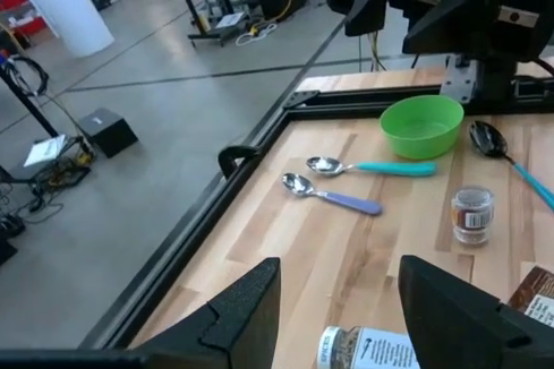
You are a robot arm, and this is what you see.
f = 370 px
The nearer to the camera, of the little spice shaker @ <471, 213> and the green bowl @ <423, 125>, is the little spice shaker.
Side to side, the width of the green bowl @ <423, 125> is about 0.110 m.
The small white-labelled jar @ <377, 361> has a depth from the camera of 0.301 m.
